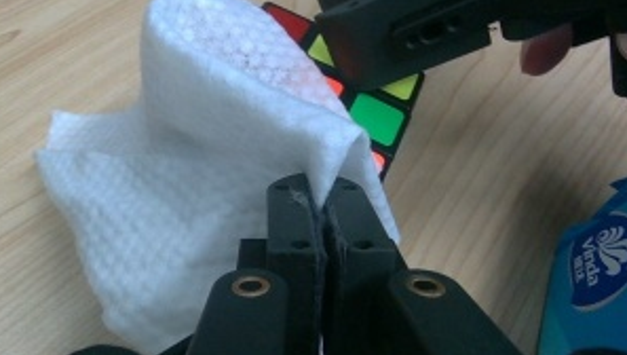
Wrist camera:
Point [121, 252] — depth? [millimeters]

111 mm.

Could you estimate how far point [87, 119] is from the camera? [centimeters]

16.9 cm.

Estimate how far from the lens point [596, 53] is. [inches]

10.8 in.

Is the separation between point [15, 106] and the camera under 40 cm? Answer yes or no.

Yes.

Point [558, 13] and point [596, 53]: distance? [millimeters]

200 mm.

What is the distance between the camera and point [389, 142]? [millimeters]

129 mm.

